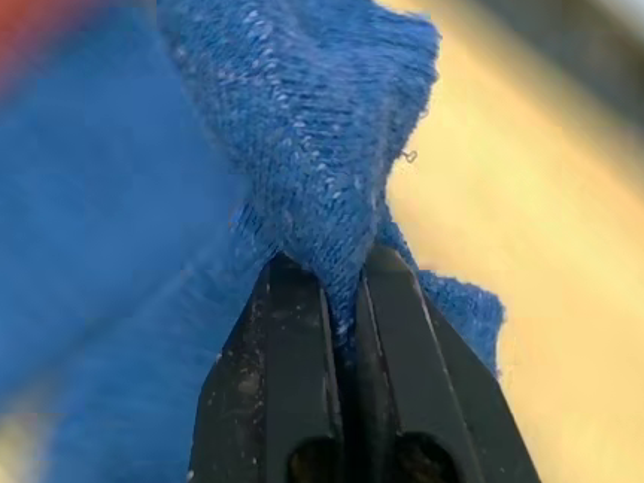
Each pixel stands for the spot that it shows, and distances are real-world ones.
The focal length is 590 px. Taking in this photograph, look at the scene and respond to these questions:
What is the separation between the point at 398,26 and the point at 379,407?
60 millimetres

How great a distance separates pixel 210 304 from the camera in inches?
4.04

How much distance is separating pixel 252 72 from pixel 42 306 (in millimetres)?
116

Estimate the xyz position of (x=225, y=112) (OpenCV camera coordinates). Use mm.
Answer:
(-13, -17, 76)

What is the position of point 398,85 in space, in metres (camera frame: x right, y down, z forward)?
(0.011, -0.023, 0.083)

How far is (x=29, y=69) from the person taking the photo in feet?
0.57

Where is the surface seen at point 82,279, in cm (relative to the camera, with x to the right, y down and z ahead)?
(-6.9, 1.1, 16.3)

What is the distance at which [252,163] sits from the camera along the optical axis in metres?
0.08

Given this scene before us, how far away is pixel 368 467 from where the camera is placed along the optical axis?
69 mm

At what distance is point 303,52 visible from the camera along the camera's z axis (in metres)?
0.08

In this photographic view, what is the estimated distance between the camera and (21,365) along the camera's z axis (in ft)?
0.50

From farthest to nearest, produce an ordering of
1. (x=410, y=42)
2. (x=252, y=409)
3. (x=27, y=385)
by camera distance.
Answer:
(x=27, y=385)
(x=410, y=42)
(x=252, y=409)

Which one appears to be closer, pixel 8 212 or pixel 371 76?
pixel 371 76

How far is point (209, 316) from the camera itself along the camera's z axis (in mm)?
104

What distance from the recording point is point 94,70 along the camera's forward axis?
0.18 metres

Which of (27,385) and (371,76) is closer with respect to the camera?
(371,76)

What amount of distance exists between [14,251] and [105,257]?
26 millimetres

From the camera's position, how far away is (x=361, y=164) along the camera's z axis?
0.08m

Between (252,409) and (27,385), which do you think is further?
(27,385)

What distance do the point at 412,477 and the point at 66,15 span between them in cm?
18.1

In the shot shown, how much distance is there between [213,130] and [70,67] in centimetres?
12.6

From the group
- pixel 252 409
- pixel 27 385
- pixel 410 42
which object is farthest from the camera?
pixel 27 385

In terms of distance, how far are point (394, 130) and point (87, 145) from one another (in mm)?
125
